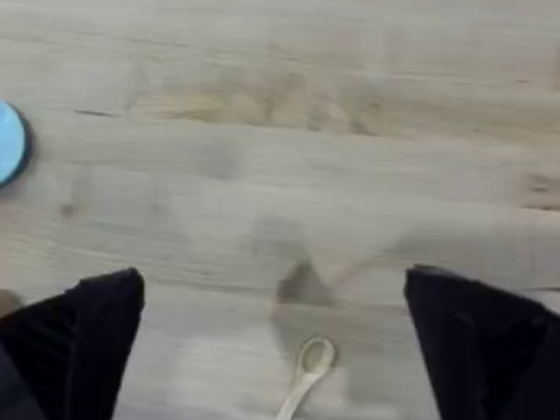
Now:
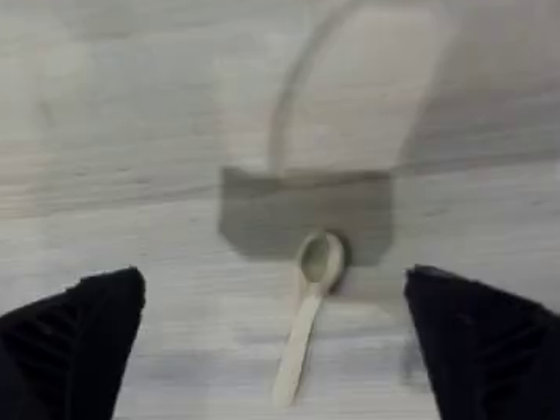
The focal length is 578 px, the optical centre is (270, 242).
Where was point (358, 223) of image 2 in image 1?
[348, 337]
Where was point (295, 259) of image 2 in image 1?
[299, 353]
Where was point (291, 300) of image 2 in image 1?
[287, 383]
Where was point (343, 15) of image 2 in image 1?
[367, 203]
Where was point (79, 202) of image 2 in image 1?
[156, 277]
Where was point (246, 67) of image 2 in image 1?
[299, 218]
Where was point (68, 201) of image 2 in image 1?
[149, 274]
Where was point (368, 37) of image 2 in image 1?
[380, 220]
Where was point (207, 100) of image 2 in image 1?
[268, 232]
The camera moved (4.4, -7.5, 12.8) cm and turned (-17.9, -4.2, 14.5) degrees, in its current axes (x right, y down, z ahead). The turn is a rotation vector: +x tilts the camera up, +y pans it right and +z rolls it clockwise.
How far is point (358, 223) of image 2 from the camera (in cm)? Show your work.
Same point in image 1: (348, 337)
Lens distortion: small
With the camera's turn undone = (348, 337) rotated by (17.9, 4.2, -14.5) degrees = (391, 128)
Disparity in y = 128 - 223 = -95 px
Pixels from centre = 128 - 242 = -114 px
Depth = (focal length * move down - pixels from centre * move ahead) / disparity = (578 * (-7.5) - (-114) * 12.8) / (-95) = (-4335 - (-1459.2)) / (-95) = -2875.8 / (-95) = 30.3 cm
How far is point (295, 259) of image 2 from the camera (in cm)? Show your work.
Same point in image 1: (299, 353)
Lens distortion: small
With the camera's turn undone = (299, 353) rotated by (17.9, 4.2, -14.5) degrees = (345, 156)
Disparity in y = 156 - 259 = -103 px
Pixels from centre = 156 - 242 = -86 px
Depth = (focal length * move down - pixels from centre * move ahead) / disparity = (578 * (-7.5) - (-86) * 12.8) / (-103) = (-4335 - (-1100.8)) / (-103) = -3234.2 / (-103) = 31.4 cm
